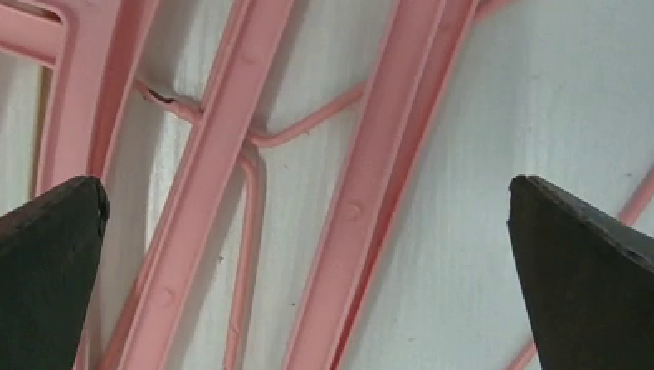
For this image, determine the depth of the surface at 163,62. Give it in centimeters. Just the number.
25.4
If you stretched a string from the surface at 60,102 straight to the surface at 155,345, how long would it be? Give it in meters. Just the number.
0.099
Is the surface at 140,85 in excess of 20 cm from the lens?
Yes.
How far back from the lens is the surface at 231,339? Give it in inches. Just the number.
10.8
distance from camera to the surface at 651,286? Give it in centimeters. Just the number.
9.1
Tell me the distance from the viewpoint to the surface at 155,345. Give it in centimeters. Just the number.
27.9
